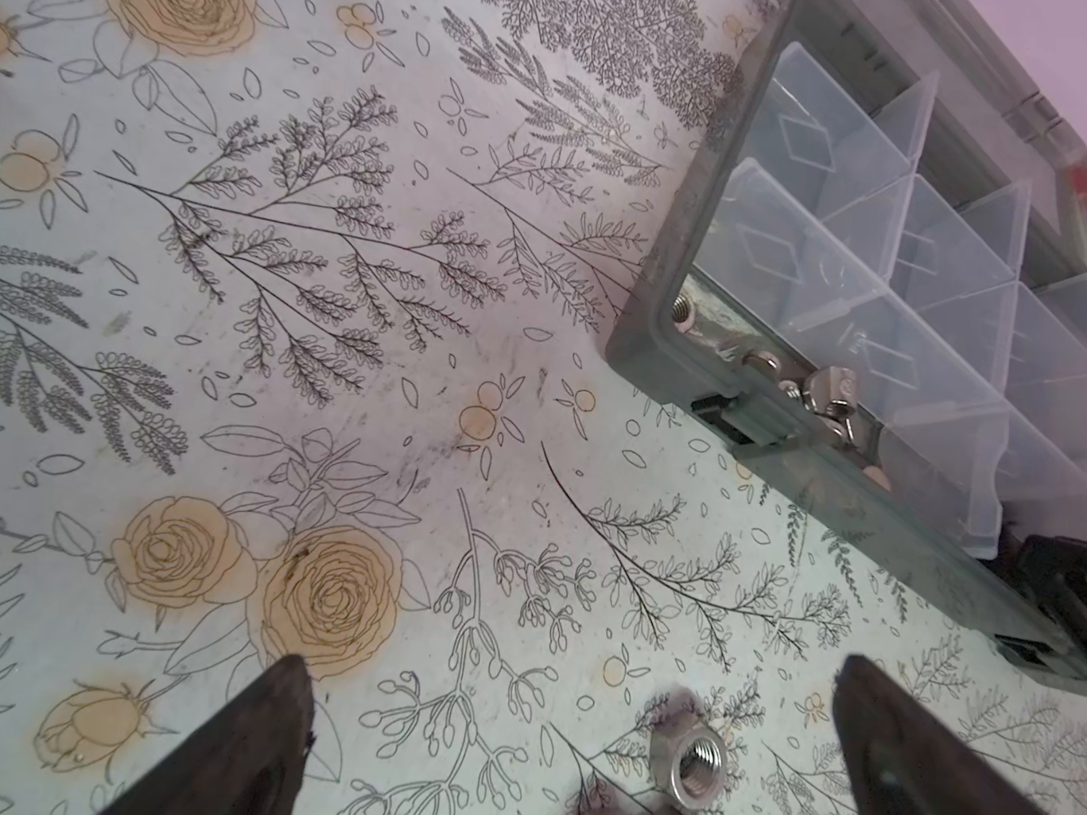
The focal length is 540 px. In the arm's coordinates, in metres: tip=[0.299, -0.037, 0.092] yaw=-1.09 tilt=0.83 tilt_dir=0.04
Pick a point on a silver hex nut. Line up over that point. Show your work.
Silver hex nut: pixel (690, 762)
Where the gripper would land: (455, 622)
Gap right in the picture ≈ 0.082 m
Gap up in the picture ≈ -0.046 m
Picture right, in the arm's axes = (cos(yaw), sin(yaw)) = (cos(-1.09), sin(-1.09)) = (0.462, -0.887)
Picture up, in the arm's axes = (-sin(yaw), cos(yaw)) = (0.887, 0.462)
Move = gap right × picture right + gap up × picture up = 0.082 × (0.462, -0.887) + (-0.046) × (0.887, 0.462) = (-0.003, -0.094) m
Target = tip + move = (0.299, -0.037) + (-0.003, -0.094) = (0.296, -0.131) m
Distance to move = √((-0.003)² + (-0.094)²) = 0.094 m
Already lined up (within 0.02 m)? 0.094 ≥ 0.02, so no
